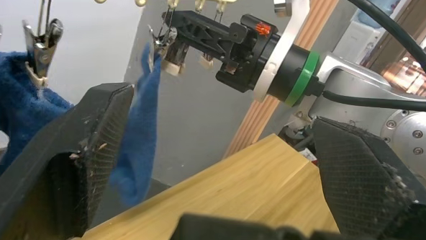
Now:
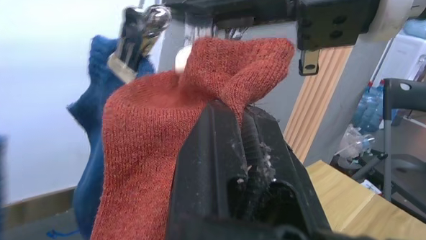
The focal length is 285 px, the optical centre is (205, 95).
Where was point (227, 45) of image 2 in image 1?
moved
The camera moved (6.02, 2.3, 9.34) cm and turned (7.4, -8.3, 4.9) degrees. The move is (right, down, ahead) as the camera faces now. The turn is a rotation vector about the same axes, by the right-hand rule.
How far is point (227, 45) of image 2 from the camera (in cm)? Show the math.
Match in image 1: it moved, so can't triangulate
Depth by eye ≈ 11.3 cm
